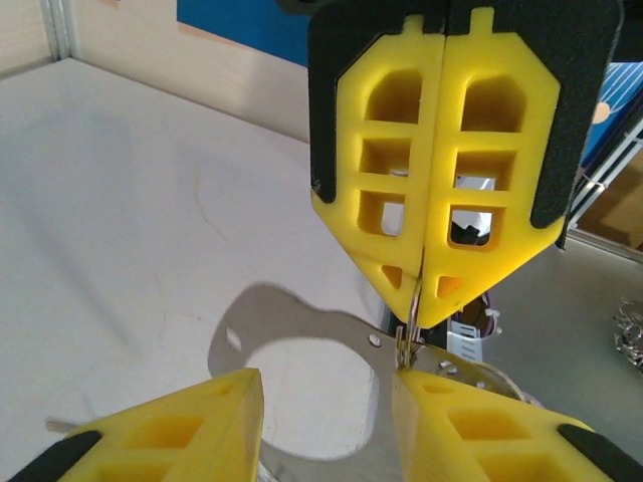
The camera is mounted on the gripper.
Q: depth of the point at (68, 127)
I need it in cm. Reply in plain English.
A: The camera is 60.8 centimetres from the point at (68, 127).
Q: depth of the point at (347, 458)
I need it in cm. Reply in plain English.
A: The camera is 35.0 centimetres from the point at (347, 458).
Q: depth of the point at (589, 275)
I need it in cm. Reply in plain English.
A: The camera is 66.2 centimetres from the point at (589, 275).
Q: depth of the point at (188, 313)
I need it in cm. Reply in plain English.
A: The camera is 41.9 centimetres from the point at (188, 313).
